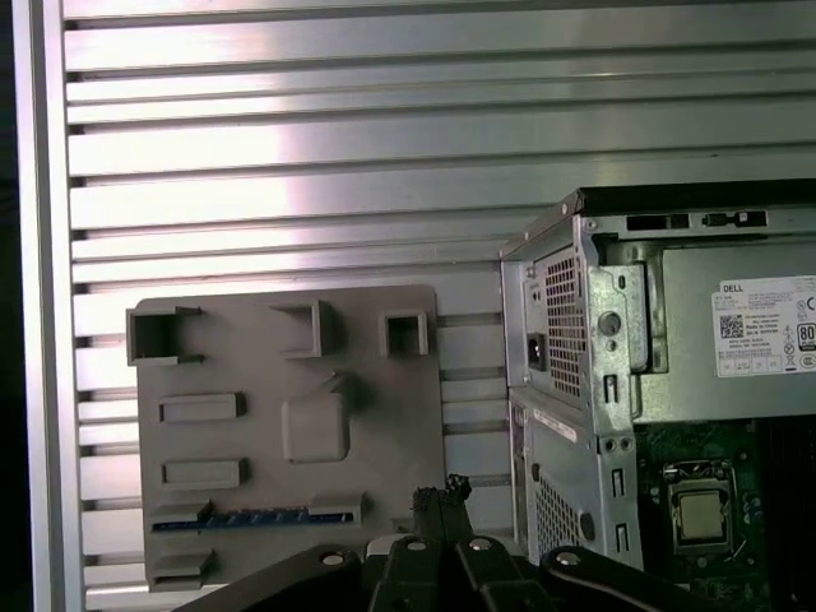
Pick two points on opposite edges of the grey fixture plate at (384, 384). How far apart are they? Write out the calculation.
Actual size: about 21.8 cm
Edge pixels: (139, 445), (441, 427)
Apparent size = sqrt((441 - 139)^2 + (445 - 427)^2) = 303 px
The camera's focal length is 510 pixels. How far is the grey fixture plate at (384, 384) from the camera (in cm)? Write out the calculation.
Depth = focal length * actual size / apparent size = 510 * 21.8 / 303 = 36.7 cm
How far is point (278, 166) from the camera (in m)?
0.377
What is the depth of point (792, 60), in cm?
38.6
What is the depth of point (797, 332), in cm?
22.0
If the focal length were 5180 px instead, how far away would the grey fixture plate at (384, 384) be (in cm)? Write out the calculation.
Depth = focal length * actual size / apparent size = 5180 * 21.8 / 303 = 372.7 cm
